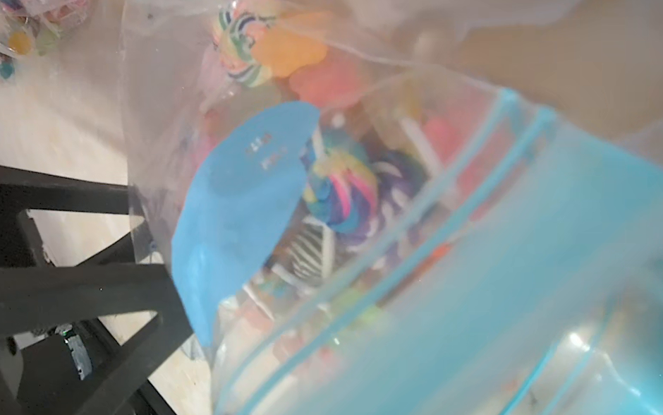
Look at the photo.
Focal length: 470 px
Input: Tell me the distance from the viewpoint to the surface at x=113, y=275.
Output: 0.121m
Input: Distance between the surface at x=660, y=361 and the surface at x=430, y=45 please
Output: 0.075m
Input: Check: the surface at x=660, y=361 nearer than 0.2m to camera? (Y/N)
Output: Y
Input: What's the range from the camera to the surface at x=430, y=45?
Output: 0.122m
Input: The surface at x=42, y=324 is how far from the camera?
Output: 0.109m
